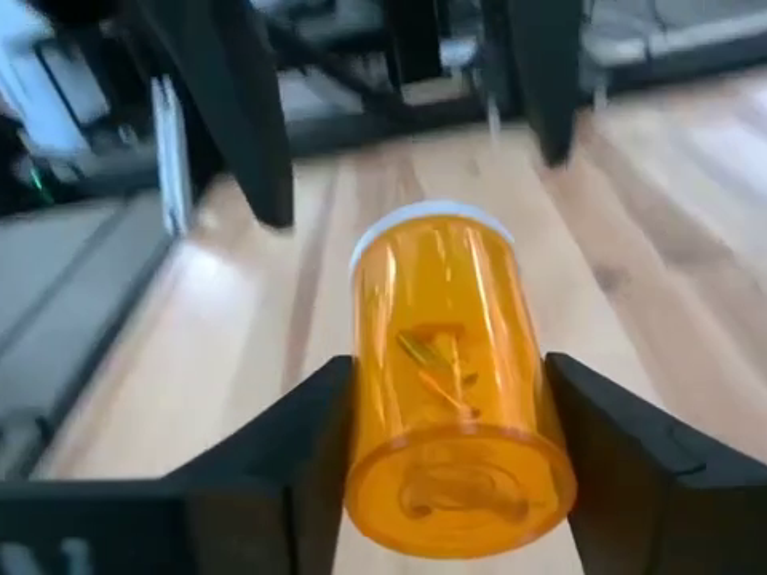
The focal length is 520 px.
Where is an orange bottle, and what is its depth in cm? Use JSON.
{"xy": [459, 489], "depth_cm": 8.1}
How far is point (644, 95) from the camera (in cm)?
52.3
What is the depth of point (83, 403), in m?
0.314
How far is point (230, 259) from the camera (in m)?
0.423
